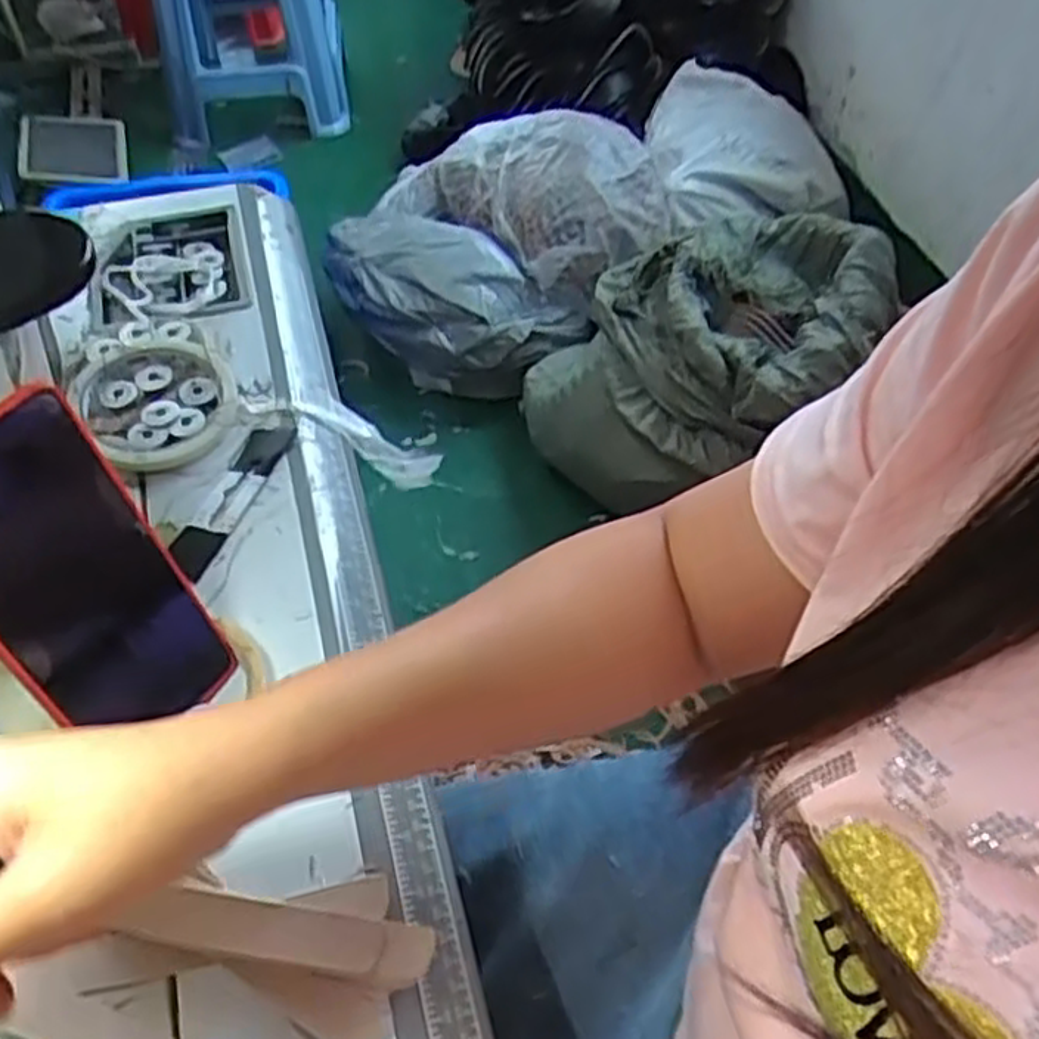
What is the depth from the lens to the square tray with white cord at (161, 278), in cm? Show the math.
Edge pixels: (100, 299), (246, 274)
Physical span parallel to the image plane ≈ 10.0 cm
Span in the image = √((246 − 100)² + (299 − 274)²) = 148 px
Focal length ≈ 960 px
Distance = focal length × physical span ÷ span in the image = 960 × 10.0 ÷ 148 = 64.9 cm
